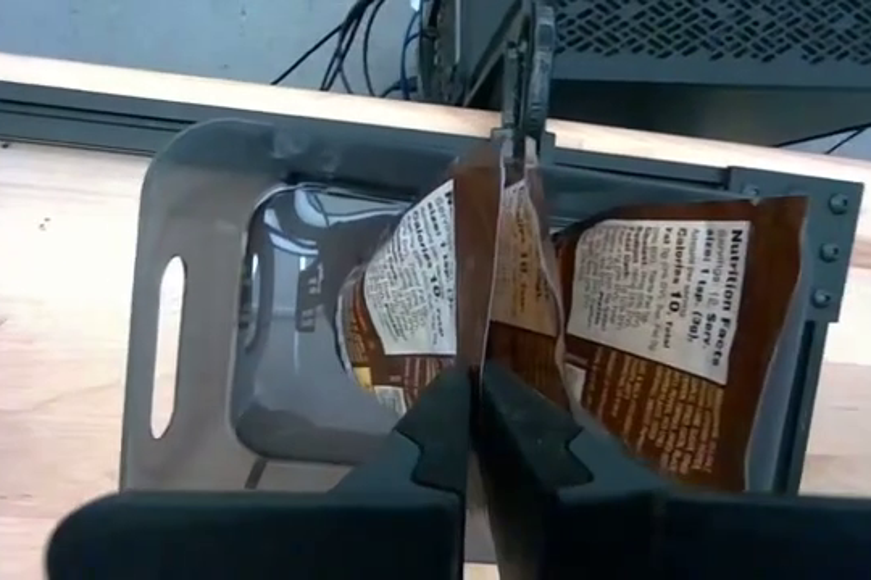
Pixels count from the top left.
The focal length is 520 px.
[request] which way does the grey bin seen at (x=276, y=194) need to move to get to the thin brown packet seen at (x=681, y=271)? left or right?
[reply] right
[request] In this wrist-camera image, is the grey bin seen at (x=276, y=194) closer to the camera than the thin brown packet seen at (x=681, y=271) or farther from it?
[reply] farther
